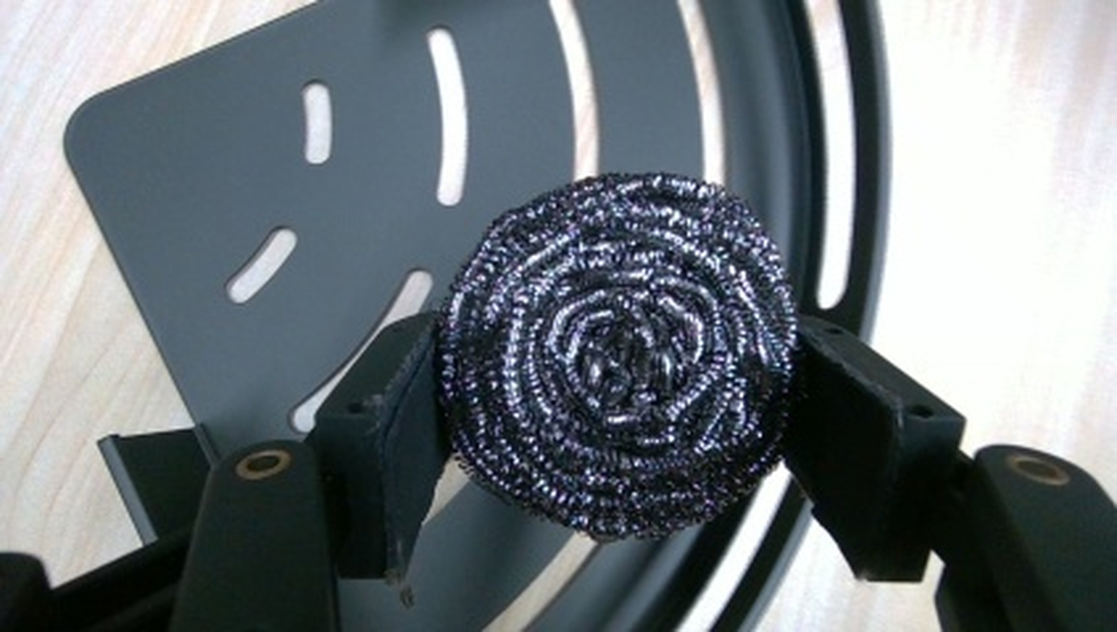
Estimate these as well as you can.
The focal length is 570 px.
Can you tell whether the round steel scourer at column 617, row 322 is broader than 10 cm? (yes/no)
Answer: No.
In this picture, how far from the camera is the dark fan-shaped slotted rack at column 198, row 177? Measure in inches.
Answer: It's 6.5 in away.
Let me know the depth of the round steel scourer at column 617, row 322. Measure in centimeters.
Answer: Close to 7.0 cm.
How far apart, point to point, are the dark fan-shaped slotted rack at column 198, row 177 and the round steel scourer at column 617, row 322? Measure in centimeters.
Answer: roughly 15.2 cm
